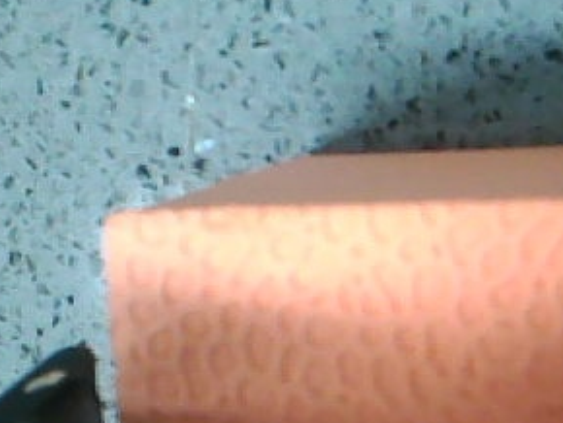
Operator: How much further away from here is the spot at (26, 138) than the cube seen at (408, 385)?
Robot: It's 9 centimetres farther away.
Operator: The spot at (402, 264) or the spot at (451, 142), which one's closer?
Robot: Pretty sure it's the spot at (402, 264).
Operator: Which is farther out, the spot at (556, 319) or the spot at (527, 123)?
Robot: The spot at (527, 123) is the more distant one.
Operator: the spot at (63, 338) further from lens than the spot at (288, 208)
Return a boolean.
Robot: true
Operator: How far off is the cube seen at (408, 385) from the spot at (402, 264)?
Robot: roughly 1 centimetre
Operator: What is the direct line distance between the spot at (288, 208) and the spot at (26, 138)?
Robot: About 10 centimetres apart.
